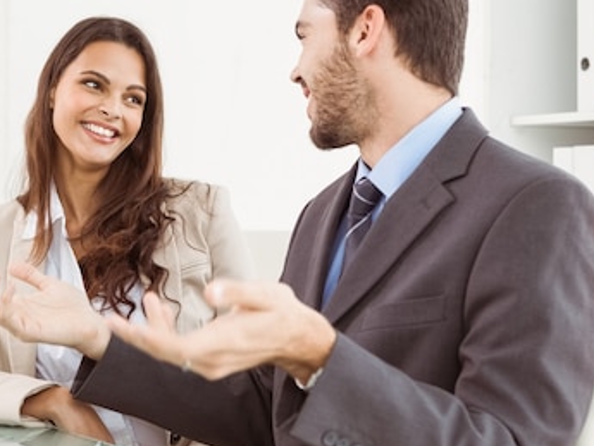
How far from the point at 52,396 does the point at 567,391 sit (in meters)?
0.96

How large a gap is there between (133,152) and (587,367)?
1.39 m

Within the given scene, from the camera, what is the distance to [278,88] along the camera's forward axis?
450 cm

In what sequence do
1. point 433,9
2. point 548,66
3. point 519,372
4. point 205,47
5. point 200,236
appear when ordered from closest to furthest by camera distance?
point 519,372 < point 433,9 < point 200,236 < point 548,66 < point 205,47

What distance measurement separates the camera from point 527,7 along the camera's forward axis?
11.2 feet

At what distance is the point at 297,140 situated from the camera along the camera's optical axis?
4.56 meters

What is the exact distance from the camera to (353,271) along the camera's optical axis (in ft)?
5.84

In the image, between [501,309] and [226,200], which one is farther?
[226,200]

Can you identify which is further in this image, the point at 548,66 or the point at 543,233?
the point at 548,66

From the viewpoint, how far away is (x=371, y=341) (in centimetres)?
172

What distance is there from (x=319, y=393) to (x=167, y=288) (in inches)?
43.9

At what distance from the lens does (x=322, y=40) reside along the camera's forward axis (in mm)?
1985

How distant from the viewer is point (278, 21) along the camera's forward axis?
4482 millimetres

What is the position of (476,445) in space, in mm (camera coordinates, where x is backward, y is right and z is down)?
(-1506, 199, 247)

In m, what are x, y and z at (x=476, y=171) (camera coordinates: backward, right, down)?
(-1.76, 0.23, -0.07)

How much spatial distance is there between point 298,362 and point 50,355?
1.10 m

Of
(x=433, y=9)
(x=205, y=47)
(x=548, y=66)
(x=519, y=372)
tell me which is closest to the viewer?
(x=519, y=372)

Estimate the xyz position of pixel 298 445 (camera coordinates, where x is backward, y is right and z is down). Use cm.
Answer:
(-181, 0, 30)

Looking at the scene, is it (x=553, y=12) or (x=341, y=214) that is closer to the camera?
(x=341, y=214)

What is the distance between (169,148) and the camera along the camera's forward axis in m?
4.29

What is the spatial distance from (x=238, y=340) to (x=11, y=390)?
3.04 ft

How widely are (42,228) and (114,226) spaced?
0.14 m

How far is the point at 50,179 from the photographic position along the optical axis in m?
2.70
